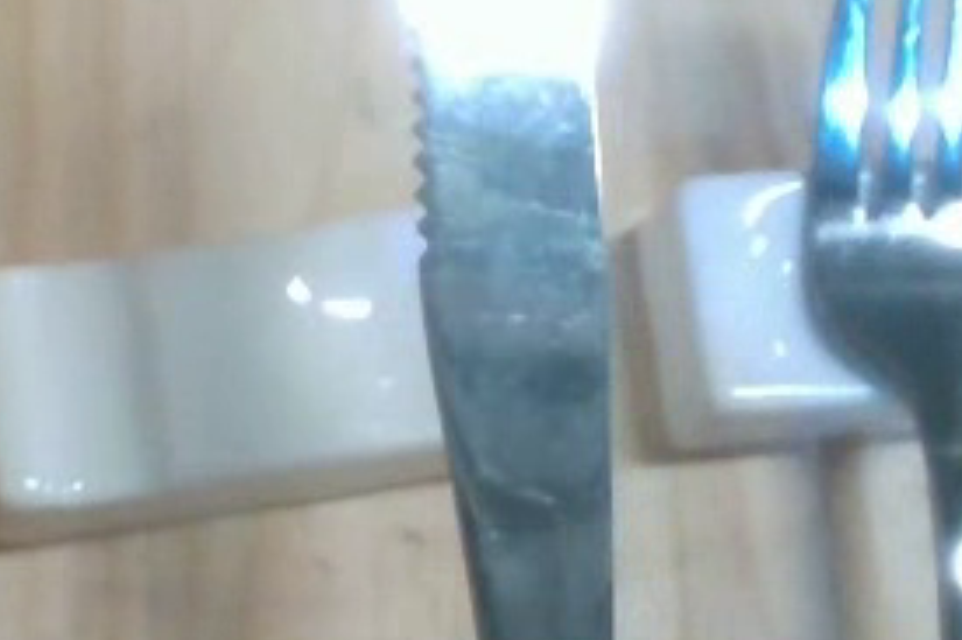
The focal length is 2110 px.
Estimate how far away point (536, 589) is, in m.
0.169
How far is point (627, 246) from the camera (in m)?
0.276
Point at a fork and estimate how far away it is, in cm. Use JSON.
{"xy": [925, 225], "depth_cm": 25.6}
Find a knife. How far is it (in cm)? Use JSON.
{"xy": [460, 12], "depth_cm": 16.5}
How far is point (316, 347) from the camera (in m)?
0.256
